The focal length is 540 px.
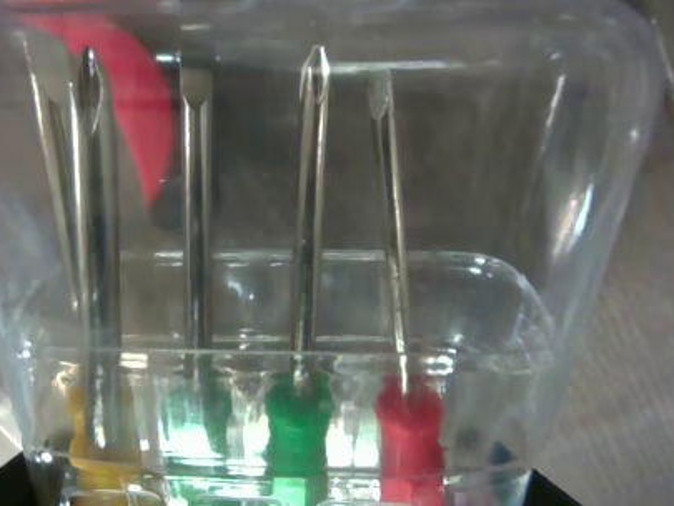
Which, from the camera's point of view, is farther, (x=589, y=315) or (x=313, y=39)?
(x=589, y=315)

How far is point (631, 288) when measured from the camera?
105 millimetres

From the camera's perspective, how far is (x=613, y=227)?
3.97 inches

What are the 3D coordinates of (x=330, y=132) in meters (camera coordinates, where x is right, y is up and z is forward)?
(-0.001, 0.021, 0.094)

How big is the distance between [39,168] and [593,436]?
127 mm

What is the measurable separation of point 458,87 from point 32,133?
7.8 centimetres

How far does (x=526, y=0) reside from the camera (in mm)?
85

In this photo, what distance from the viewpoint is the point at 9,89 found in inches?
3.67

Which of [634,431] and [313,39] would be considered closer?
[313,39]

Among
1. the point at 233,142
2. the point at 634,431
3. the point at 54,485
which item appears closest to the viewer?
the point at 54,485

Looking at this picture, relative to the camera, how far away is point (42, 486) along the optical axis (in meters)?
0.071

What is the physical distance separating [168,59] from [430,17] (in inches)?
1.70

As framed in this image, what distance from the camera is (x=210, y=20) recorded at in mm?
87

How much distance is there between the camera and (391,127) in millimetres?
94

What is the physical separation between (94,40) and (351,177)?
51mm

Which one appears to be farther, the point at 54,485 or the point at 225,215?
the point at 225,215

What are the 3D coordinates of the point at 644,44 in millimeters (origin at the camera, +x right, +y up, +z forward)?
(45, 31, 87)

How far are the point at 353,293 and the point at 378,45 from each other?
46 millimetres

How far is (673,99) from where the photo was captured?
0.090 m

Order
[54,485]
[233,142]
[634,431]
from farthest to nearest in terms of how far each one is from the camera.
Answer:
[634,431] > [233,142] > [54,485]

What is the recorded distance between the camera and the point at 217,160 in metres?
0.097

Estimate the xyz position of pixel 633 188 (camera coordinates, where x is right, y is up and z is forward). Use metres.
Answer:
(0.049, 0.011, 0.098)
